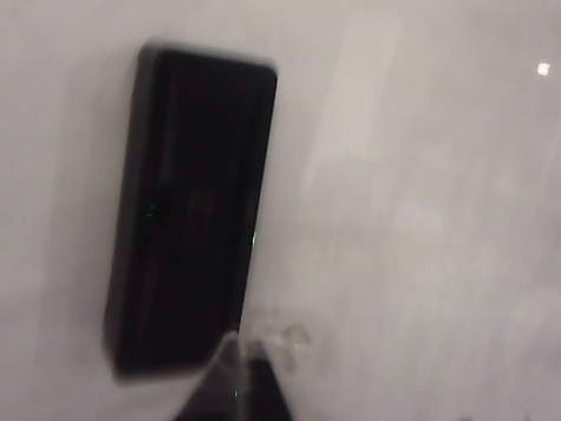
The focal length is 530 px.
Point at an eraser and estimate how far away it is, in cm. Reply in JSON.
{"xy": [191, 208], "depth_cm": 21.5}
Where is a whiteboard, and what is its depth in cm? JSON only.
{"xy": [462, 211], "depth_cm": 29.8}
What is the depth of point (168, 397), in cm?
24.0
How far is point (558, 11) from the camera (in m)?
0.30
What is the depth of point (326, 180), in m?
0.26
